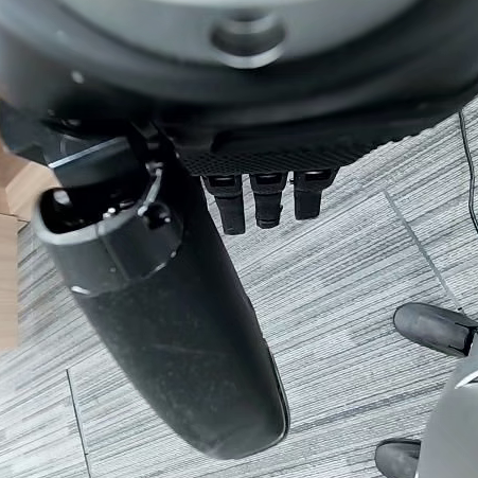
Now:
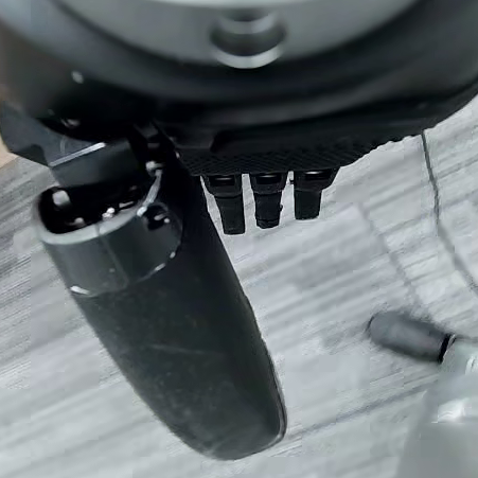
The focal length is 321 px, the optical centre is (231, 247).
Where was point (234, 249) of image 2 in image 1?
[263, 244]
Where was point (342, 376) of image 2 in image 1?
[371, 366]
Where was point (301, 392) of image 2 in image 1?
[331, 380]
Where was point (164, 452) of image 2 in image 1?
hidden
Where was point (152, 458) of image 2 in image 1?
hidden
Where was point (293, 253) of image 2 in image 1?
[319, 248]
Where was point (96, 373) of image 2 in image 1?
hidden
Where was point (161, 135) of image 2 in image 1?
on the gripper
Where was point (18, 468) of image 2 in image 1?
[105, 433]
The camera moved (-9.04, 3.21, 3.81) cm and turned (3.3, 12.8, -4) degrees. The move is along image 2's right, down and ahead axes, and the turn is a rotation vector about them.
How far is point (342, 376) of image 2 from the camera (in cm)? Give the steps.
Same point in image 1: (371, 366)
Lens distortion: small
With the camera's turn undone = (371, 366) rotated by (-3.3, -12.8, 4) degrees = (286, 386)
Shift in x = 286 - 342 = -56 px
Pixels from centre = 286 - 231 = 55 px
Depth = (focal length * move right - pixels from centre * move ahead) / shift = (321 * (-9.04) - 55 * 3.81) / (-56) = (-2901.84 - 209.55) / (-56) = -3111.39 / (-56) = 55.6 cm
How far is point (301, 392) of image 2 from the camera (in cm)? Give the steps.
Same point in image 1: (331, 380)
Lens distortion: small
With the camera's turn undone = (331, 380) rotated by (-3.3, -12.8, 4) degrees = (248, 401)
Shift in x = 248 - 301 = -53 px
Pixels from centre = 248 - 231 = 17 px
Depth = (focal length * move right - pixels from centre * move ahead) / shift = (321 * (-9.04) - 17 * 3.81) / (-53) = (-2901.84 - 64.77) / (-53) = -2966.61 / (-53) = 56.0 cm
